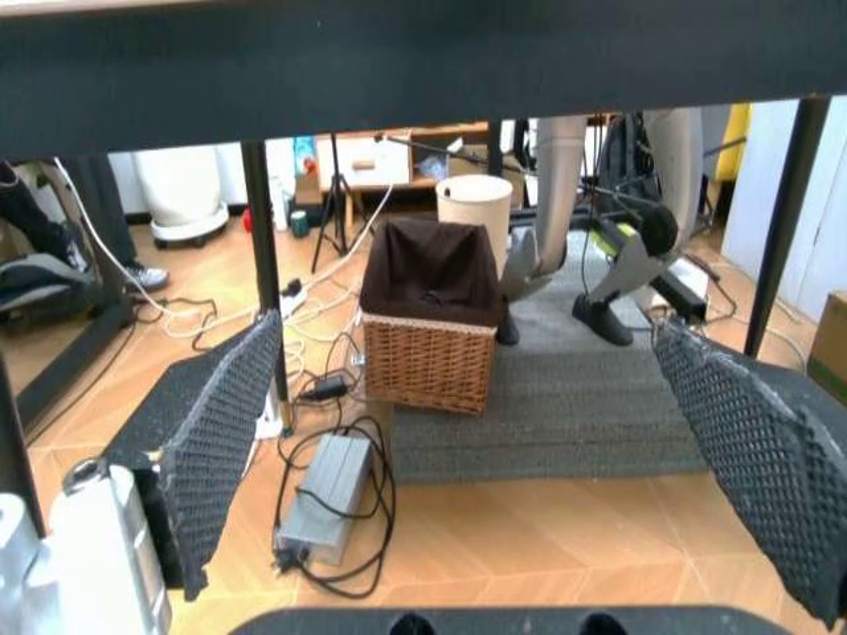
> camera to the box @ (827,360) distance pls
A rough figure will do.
roughly 1.22 meters
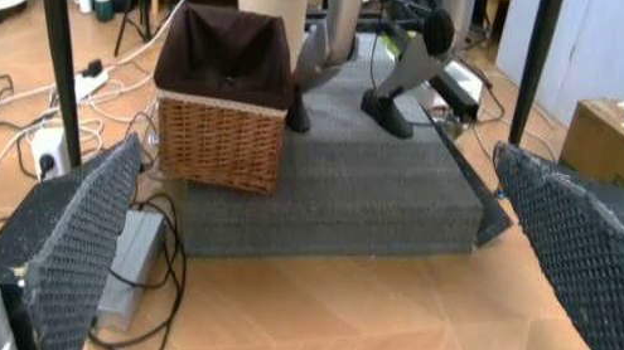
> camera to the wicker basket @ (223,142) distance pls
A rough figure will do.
roughly 1.00 meters
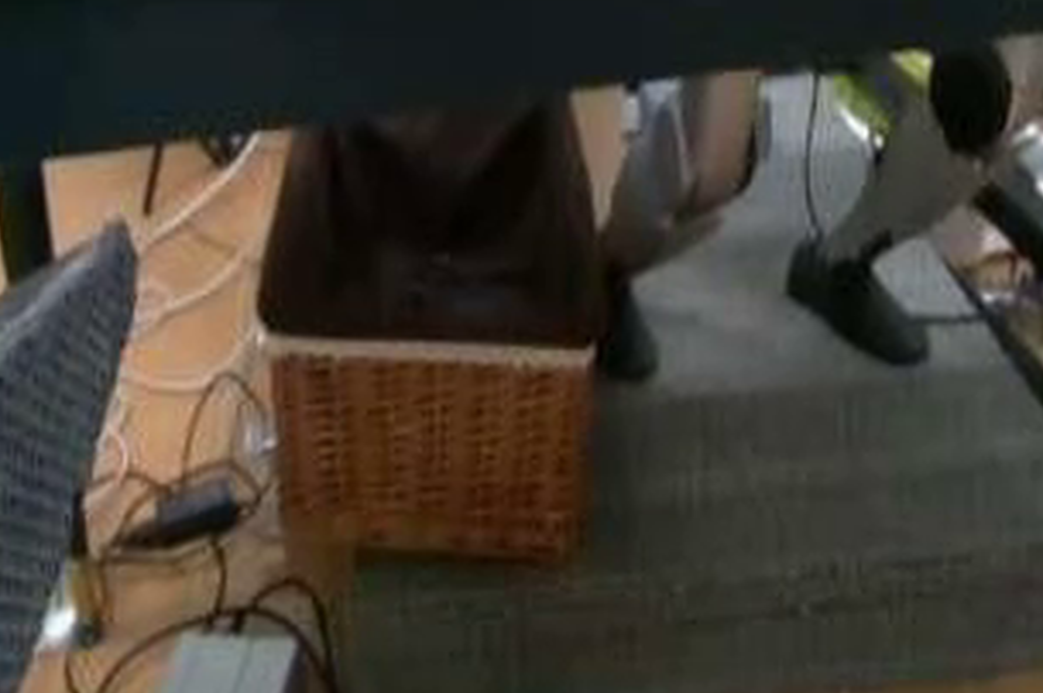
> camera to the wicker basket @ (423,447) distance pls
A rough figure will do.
roughly 1.07 meters
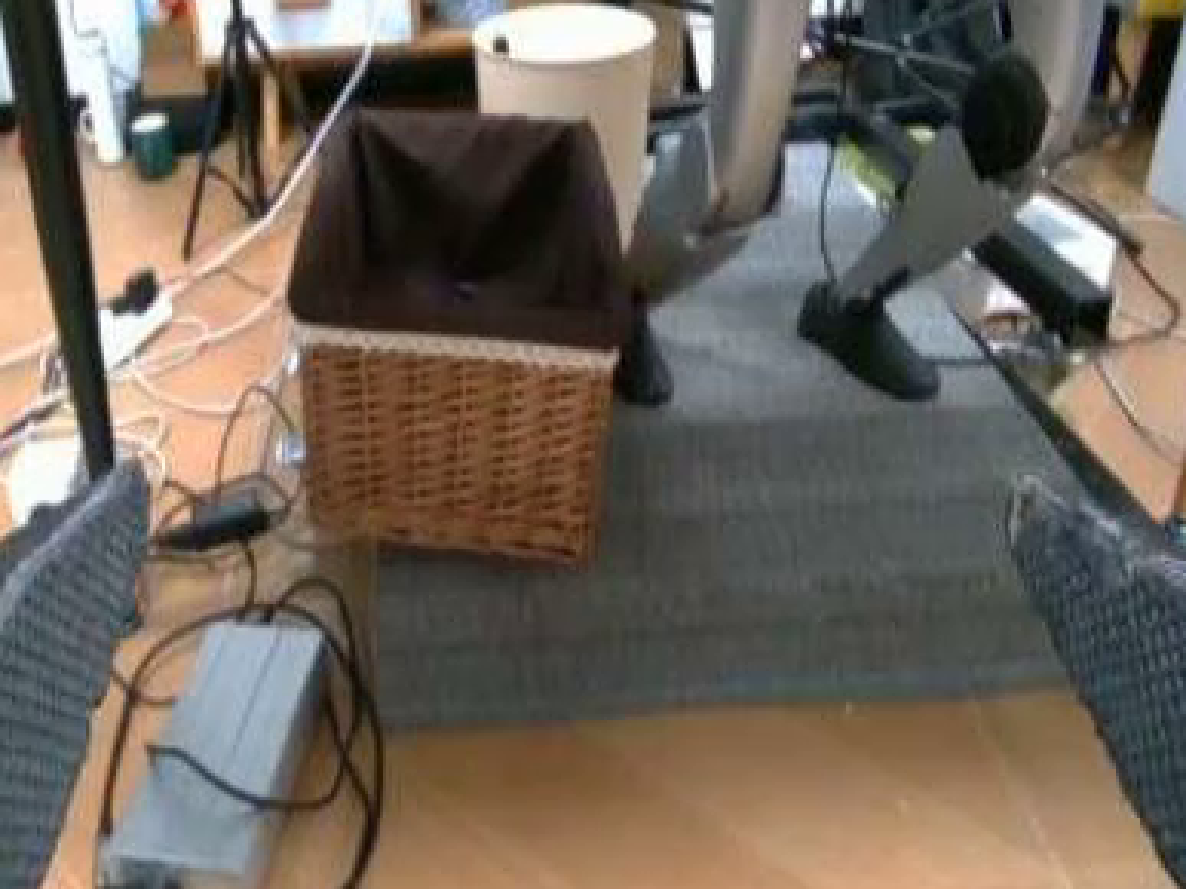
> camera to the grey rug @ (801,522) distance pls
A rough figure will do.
roughly 1.07 meters
